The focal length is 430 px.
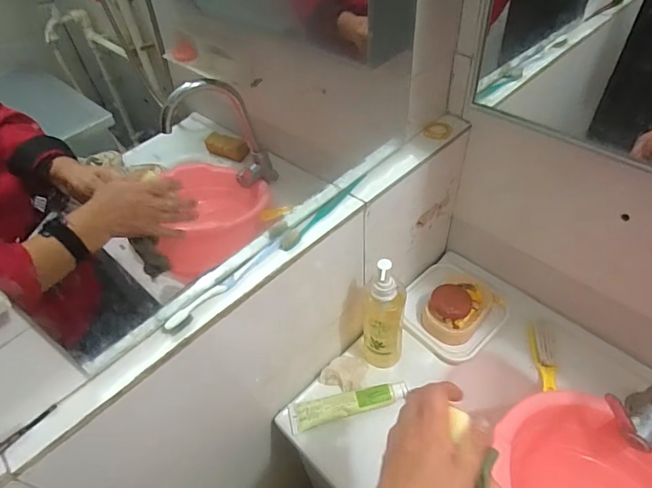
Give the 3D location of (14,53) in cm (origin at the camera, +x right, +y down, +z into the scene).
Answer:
(-115.0, -70.2, 158.8)

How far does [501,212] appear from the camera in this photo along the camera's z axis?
0.744 metres

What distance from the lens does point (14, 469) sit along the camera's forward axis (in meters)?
0.373

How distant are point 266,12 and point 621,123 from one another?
1412 millimetres

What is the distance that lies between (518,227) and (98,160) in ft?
3.005

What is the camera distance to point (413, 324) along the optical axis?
775mm

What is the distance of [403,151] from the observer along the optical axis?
0.629 meters

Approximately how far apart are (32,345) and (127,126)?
1597mm

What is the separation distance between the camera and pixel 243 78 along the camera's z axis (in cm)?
99.1

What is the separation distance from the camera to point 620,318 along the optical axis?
66.9 centimetres

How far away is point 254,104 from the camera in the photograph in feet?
3.347

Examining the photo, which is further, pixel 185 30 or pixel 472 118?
pixel 185 30

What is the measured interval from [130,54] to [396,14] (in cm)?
100.1

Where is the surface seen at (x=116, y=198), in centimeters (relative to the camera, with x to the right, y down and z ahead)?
(-31.2, -6.8, 64.0)

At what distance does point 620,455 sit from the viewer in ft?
2.121

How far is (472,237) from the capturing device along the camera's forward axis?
2.635ft

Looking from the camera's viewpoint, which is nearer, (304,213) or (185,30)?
(304,213)

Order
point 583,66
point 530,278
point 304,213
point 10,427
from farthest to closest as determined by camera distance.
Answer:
point 583,66, point 530,278, point 304,213, point 10,427

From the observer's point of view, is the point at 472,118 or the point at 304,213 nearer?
the point at 304,213

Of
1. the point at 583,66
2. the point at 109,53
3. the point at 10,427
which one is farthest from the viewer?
the point at 109,53

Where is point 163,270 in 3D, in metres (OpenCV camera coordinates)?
(-0.322, 0.052, 0.853)

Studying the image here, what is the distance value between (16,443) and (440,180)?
63.6cm

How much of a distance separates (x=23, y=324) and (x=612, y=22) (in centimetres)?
112.9
